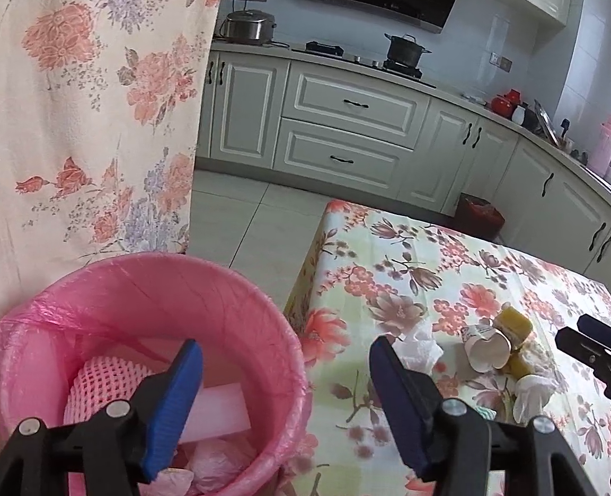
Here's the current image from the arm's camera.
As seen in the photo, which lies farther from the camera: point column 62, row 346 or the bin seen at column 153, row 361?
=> bin seen at column 153, row 361
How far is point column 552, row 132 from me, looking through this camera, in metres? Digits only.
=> 1.31
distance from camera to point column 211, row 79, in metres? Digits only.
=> 1.56
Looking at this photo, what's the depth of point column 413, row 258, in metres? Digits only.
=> 0.50
